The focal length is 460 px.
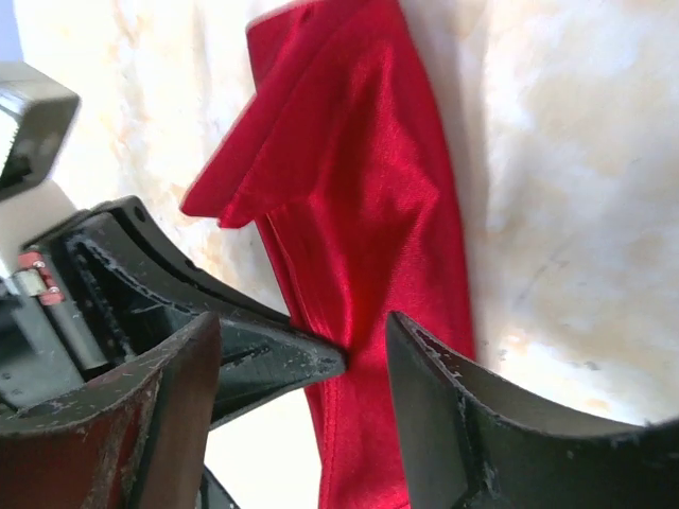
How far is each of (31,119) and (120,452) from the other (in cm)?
12.8

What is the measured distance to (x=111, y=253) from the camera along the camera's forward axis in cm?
16.6

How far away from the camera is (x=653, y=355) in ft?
0.415

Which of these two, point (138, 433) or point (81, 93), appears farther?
point (81, 93)

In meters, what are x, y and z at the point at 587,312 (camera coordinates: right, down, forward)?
(0.071, 0.017, 0.136)

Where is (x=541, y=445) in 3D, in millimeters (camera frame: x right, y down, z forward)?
(22, 21, 51)

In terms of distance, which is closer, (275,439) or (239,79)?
(239,79)

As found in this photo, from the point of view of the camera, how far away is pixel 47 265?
154 millimetres

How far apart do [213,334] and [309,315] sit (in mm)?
80

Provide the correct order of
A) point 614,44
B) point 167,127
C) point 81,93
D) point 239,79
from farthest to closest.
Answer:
1. point 81,93
2. point 167,127
3. point 239,79
4. point 614,44

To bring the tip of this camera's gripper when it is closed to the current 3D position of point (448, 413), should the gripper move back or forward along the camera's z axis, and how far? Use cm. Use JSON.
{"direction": "back", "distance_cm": 6.4}

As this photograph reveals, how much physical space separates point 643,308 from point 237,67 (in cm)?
19.0

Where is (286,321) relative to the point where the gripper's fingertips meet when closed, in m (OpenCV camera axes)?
(-0.012, 0.009, 0.058)

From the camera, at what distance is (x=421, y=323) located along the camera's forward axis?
173mm

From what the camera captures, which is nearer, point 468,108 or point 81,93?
point 468,108

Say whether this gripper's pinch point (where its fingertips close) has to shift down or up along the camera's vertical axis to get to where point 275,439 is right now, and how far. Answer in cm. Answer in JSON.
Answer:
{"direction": "down", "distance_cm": 9.7}

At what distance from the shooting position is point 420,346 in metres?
0.111

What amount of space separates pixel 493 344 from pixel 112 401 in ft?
0.409

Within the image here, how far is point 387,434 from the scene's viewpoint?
201 mm

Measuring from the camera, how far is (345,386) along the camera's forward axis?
21.0 cm

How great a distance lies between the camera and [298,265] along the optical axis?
0.206m

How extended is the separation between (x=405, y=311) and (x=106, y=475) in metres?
0.128

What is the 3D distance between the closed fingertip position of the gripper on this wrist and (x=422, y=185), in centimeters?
6.0

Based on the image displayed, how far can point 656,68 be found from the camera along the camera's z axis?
110mm

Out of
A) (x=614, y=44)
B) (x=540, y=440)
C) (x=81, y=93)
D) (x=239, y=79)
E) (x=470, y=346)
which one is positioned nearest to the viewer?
(x=540, y=440)

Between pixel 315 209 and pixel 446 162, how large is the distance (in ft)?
0.199

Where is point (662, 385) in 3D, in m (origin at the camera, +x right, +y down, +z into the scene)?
(0.087, 0.035, 0.127)
